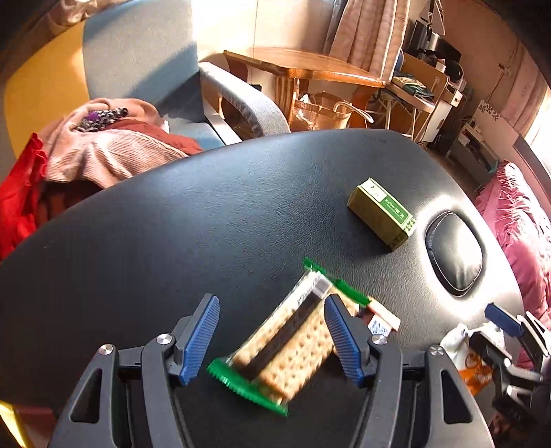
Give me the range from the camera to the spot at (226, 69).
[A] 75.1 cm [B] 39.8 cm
[A]
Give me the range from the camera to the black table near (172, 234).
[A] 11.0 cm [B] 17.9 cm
[B]
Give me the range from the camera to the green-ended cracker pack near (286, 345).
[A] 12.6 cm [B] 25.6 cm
[A]
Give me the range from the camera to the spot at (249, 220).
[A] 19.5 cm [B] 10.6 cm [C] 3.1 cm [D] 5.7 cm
[A]
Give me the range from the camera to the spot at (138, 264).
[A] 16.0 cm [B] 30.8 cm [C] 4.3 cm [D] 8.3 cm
[A]
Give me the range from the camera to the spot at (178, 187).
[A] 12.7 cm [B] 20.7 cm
[B]
